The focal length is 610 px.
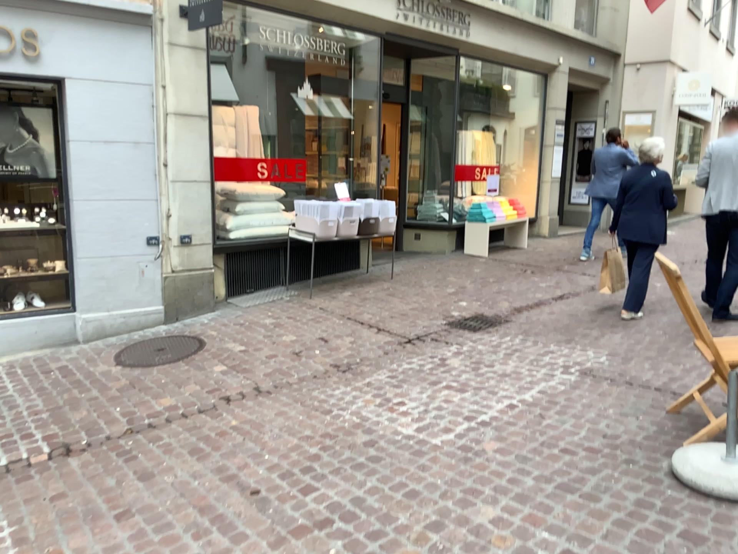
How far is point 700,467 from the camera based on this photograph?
2.55 m

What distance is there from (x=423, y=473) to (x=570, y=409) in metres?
1.07

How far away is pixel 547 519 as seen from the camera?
2.39 meters

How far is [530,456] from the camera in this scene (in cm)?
292

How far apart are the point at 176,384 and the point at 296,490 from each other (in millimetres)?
1898

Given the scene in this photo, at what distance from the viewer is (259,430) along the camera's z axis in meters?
3.48

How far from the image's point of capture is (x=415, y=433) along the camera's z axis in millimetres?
3287

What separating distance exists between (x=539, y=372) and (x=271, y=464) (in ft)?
6.44

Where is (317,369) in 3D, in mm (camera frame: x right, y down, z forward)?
(-337, 677, 4461)

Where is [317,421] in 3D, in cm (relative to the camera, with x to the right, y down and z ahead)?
(-27, 84, 354)

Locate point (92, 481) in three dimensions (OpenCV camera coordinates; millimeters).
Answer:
(-1347, 1018, 3018)

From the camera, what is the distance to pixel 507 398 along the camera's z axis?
366 cm

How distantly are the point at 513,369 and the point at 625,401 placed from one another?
840 millimetres

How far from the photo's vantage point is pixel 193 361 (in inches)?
191

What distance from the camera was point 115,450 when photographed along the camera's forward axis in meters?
3.36

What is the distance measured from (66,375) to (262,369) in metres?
1.54

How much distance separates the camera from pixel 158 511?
2.69 meters
